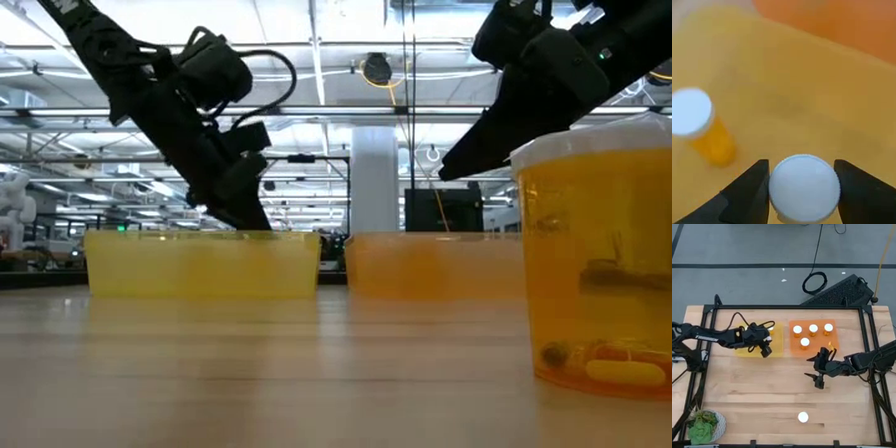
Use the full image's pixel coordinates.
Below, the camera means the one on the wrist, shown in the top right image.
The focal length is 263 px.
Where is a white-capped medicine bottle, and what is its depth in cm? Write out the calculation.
Position in the image: (802, 191)
Endpoints: (781, 222), (824, 161)
Span in the image = sqrt((824 - 781)**2 + (222 - 161)**2) = 75 px
Real span ~ 2.7 cm
Depth = focal length * real span / span in the image = 263 * 2.7 / 75 = 9.5 cm
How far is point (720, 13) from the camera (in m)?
0.24
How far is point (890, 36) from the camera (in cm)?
16.7
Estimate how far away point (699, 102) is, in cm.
12.9
